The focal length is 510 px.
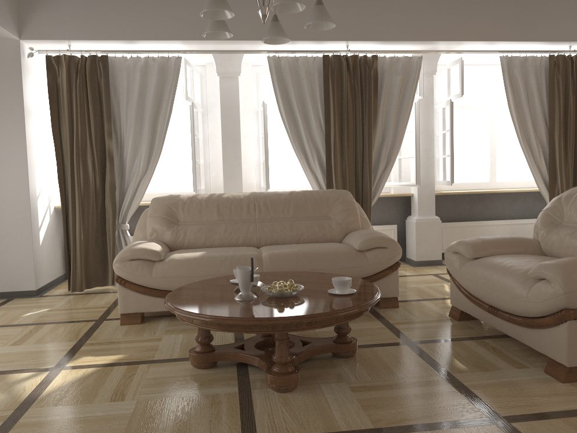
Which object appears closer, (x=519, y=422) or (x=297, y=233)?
(x=519, y=422)

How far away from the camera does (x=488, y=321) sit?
3.09 meters

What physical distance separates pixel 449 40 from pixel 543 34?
1.00 meters

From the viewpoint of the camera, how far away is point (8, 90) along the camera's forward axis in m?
4.54

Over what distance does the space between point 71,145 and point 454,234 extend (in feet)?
13.9

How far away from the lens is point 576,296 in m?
2.35

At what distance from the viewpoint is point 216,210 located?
4.26 meters

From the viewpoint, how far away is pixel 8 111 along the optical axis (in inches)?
179

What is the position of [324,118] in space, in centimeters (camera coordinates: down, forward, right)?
(-96, 503, 36)

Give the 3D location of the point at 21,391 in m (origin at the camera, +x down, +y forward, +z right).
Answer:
(0.85, 2.51, -1.31)

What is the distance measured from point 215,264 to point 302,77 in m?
2.29

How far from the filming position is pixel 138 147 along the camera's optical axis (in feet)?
16.1

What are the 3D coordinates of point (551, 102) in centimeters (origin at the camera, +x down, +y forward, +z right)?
(-118, 532, 273)

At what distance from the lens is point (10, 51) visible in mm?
4523

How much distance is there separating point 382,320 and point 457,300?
0.52 m

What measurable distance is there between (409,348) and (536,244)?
1187 millimetres

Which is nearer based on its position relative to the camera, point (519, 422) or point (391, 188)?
point (519, 422)

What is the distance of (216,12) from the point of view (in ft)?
8.43

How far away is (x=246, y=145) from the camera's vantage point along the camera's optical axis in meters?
5.73

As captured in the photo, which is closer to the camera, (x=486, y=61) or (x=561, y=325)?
(x=561, y=325)

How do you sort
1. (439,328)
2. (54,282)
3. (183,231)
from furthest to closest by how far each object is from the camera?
(54,282) > (183,231) > (439,328)

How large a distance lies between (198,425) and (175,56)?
12.2 feet

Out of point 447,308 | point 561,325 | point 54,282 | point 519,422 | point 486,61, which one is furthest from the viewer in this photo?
point 486,61
